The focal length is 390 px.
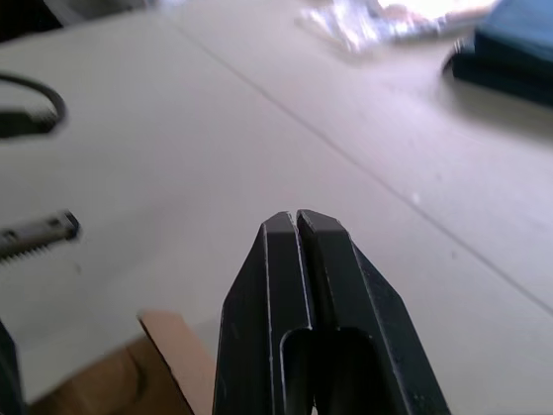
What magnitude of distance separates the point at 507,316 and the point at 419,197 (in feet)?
0.29

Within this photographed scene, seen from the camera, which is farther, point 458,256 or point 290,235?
point 458,256

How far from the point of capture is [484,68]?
1.228 feet

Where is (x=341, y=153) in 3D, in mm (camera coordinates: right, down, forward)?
(50, -41, 299)

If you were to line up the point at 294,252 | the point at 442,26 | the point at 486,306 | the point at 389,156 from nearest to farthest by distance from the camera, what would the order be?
the point at 294,252 → the point at 486,306 → the point at 389,156 → the point at 442,26

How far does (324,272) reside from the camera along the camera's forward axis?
6.8cm

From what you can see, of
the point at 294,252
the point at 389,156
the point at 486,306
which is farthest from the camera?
the point at 389,156

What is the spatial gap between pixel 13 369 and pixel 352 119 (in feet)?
0.94

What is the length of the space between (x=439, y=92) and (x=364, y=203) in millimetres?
166

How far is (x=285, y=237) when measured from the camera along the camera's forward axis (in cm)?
7.5

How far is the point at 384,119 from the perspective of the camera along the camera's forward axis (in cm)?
32.9

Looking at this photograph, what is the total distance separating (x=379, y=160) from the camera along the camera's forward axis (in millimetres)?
292

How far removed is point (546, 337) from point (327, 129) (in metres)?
0.20

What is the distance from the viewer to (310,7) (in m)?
0.49

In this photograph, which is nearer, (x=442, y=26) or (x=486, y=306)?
(x=486, y=306)

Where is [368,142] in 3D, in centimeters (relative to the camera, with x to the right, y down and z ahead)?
(7.2, -5.1, 30.8)

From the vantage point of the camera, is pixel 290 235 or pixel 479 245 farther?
pixel 479 245

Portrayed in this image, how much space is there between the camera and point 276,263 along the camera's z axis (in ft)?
0.22

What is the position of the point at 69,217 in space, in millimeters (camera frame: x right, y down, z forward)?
(-92, 4, 170)

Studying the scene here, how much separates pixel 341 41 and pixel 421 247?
28.7 cm

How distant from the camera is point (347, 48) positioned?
1.383 feet

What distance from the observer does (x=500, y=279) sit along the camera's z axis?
0.22 m

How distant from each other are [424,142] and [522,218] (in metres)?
0.09
